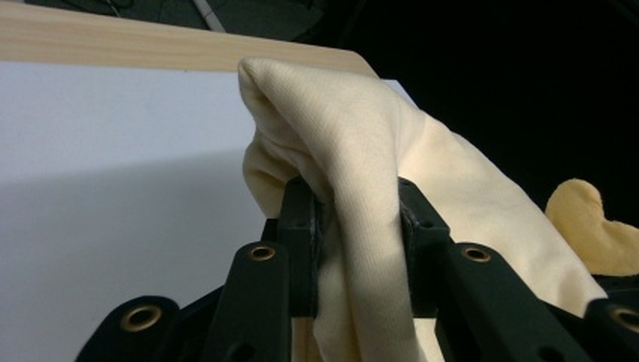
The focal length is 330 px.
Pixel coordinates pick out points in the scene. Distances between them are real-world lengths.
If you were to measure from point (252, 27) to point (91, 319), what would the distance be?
72.38 inches

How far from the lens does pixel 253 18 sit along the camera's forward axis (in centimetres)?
182.0

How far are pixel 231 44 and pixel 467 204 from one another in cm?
37.0

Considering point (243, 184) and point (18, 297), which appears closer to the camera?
point (18, 297)

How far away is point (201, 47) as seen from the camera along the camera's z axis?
1.264 feet

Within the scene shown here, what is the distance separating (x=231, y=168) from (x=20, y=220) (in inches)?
5.57

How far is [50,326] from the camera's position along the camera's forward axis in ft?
0.548

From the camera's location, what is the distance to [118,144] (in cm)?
24.0

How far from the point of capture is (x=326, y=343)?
3.16 inches

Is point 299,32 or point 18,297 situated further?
point 299,32

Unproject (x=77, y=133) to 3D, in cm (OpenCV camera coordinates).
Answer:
(-17.0, -3.4, 22.8)

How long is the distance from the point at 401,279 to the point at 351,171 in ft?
0.095

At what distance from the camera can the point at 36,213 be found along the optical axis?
0.624ft

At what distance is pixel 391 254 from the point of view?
78 millimetres

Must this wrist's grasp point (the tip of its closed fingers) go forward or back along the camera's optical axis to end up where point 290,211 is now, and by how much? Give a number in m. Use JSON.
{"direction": "back", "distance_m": 0.027}

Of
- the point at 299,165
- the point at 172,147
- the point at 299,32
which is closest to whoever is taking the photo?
the point at 299,165

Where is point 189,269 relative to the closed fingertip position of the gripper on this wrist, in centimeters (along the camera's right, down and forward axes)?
(-9.7, 5.2, 10.5)

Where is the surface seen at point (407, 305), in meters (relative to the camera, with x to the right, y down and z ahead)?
(0.020, 0.029, 0.075)

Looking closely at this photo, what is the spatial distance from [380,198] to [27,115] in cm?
25.4

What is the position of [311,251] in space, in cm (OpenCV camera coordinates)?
(-0.2, 1.7, 8.0)

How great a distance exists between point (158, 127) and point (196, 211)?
3.21 inches

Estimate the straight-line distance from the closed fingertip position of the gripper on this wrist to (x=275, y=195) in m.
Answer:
0.037

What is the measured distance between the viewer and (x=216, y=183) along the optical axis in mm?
268

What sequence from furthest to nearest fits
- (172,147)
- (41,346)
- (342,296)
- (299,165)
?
(172,147) > (41,346) > (299,165) > (342,296)

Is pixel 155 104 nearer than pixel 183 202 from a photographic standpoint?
No

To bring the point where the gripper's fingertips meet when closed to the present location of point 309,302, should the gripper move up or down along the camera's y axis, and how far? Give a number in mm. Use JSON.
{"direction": "down", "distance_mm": 22}

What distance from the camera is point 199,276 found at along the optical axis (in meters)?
0.219
